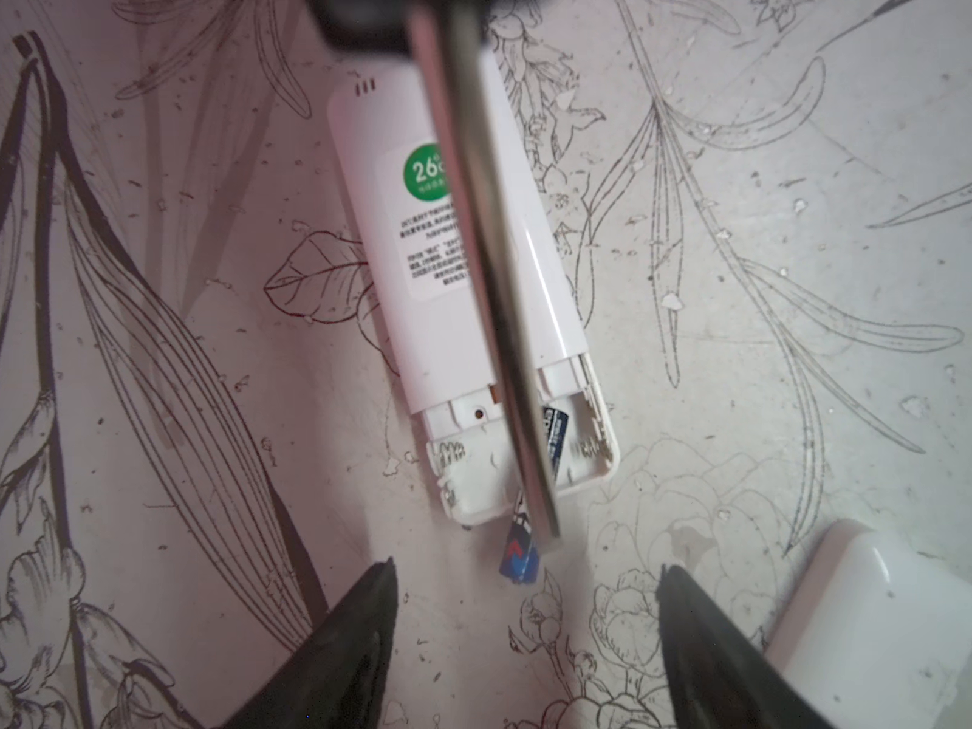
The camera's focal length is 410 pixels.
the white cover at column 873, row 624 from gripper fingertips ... 9.7 cm.
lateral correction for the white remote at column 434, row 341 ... Left.
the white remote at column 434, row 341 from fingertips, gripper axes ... 2.4 cm left, 4.0 cm up, 4.2 cm forward.
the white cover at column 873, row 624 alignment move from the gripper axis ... 9.4 cm right, 2.2 cm down.
